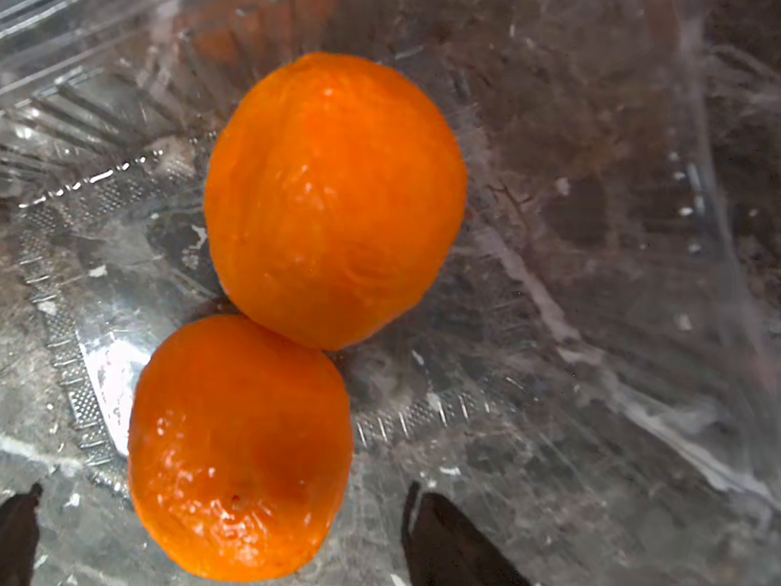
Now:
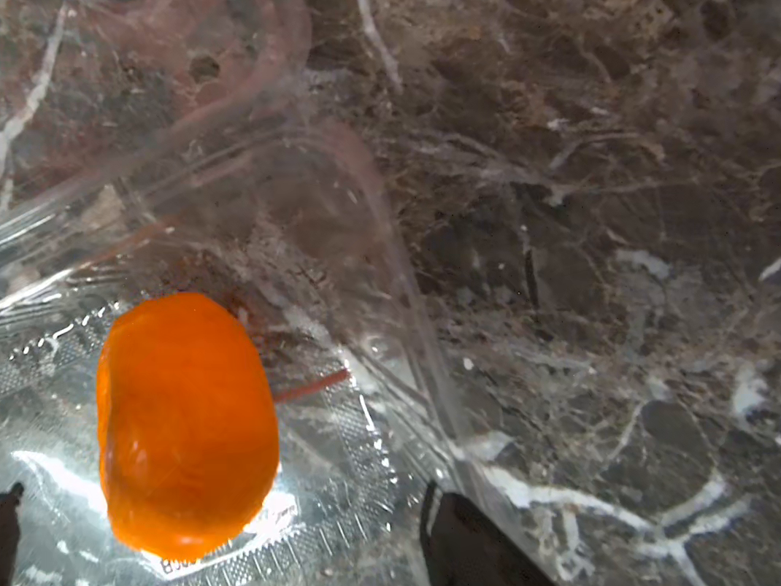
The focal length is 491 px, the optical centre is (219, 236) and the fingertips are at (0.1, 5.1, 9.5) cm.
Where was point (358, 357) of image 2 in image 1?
[553, 295]
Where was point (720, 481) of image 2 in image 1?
out of view
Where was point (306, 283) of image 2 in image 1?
[507, 204]
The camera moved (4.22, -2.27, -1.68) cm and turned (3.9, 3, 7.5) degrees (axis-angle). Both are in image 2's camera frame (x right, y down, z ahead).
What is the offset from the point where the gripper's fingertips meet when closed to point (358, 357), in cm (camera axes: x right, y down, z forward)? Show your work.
In image 1: (553, 295)
Lens distortion: small
With the camera's turn undone = (553, 295) rotated by (-3.9, -3, -7.5) degrees = (526, 285)
Parallax in x = 526 - 358 = 168 px
Pixels from centre = 526 - 219 = 307 px
Depth = (focal length × move right - pixels from centre × move ahead) / parallax = (491 × 4.22 - 307 × (-1.68)) / 168 = (2072.02 - (-515.76)) / 168 = 2587.78 / 168 = 15.4 cm
Right of the camera ≈ 4.4 cm
Down from the camera ≈ 3.5 cm
Offset = (right, down, depth) - fingertips = (4.4, 3.5, 15.4) - (0.1, 5.1, 9.5) = (4.3, -1.6, 5.9) cm
Between the fingers? no
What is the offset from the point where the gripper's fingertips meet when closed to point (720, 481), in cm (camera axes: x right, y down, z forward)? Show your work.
In image 1: out of view, so can't triangulate
Estimated depth ≈ 14.7 cm
Right of the camera ≈ 15.0 cm
Down from the camera ≈ 6.8 cm
Offset = (right, down, depth) - fingertips = (15.0, 6.8, 14.7) - (0.1, 5.1, 9.5) = (14.9, 1.7, 5.2) cm
Between the fingers? no
